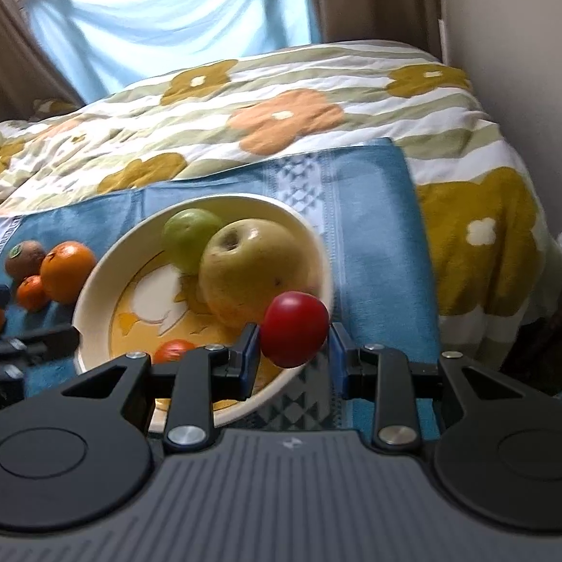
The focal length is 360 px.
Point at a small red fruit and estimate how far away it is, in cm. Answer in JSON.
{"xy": [295, 325], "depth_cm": 13.6}
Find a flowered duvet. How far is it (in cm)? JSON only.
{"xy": [209, 118], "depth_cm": 91.0}
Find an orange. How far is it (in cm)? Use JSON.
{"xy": [65, 268], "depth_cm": 27.9}
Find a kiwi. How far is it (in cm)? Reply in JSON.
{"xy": [25, 257], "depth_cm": 32.4}
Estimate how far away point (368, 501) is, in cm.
4.1
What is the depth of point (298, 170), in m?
0.361
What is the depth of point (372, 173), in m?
0.331
